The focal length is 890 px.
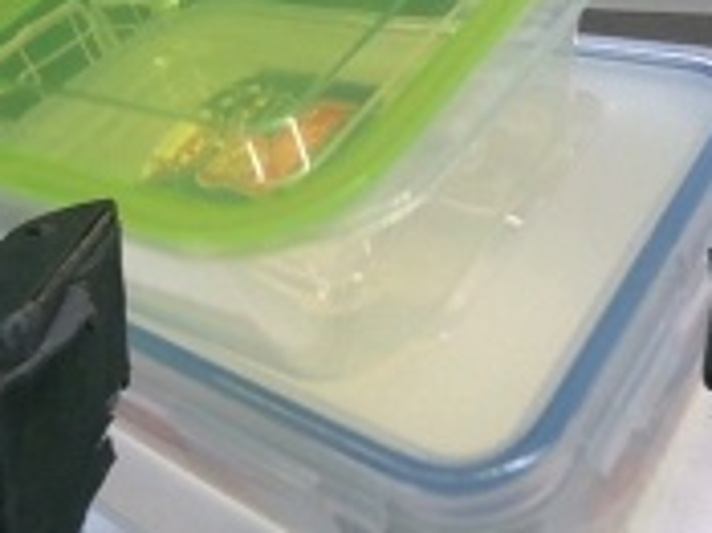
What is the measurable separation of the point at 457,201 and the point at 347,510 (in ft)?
0.211

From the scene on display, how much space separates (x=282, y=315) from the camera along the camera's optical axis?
16.3 centimetres

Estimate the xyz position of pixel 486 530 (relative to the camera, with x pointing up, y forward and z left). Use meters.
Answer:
(-0.041, 0.141, -0.020)

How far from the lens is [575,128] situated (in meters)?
0.187

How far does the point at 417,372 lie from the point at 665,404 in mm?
64

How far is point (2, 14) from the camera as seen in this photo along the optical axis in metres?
0.252

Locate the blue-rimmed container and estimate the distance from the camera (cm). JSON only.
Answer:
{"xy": [502, 392], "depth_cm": 14.5}

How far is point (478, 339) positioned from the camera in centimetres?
15.4

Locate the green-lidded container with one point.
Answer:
(233, 87)

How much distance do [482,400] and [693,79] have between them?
94mm

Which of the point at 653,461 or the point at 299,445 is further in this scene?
the point at 653,461

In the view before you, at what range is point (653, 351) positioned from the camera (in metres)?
0.156

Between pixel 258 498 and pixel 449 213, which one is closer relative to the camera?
pixel 449 213

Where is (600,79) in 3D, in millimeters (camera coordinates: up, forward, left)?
(42, 198, -55)

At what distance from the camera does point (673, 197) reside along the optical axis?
16.7 centimetres

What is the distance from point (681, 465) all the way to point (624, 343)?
0.215ft

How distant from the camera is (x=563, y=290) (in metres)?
0.156

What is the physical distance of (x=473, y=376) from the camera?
0.488 feet
